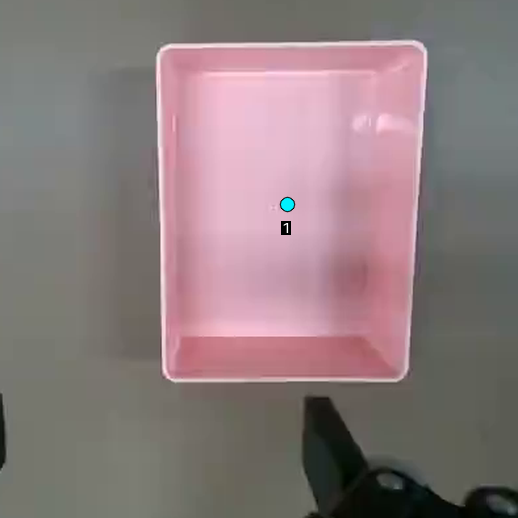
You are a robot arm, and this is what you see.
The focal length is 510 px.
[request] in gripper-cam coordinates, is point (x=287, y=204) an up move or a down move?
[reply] up
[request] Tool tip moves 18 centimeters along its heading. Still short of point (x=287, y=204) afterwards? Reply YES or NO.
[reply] YES
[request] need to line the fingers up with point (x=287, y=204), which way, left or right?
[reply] right
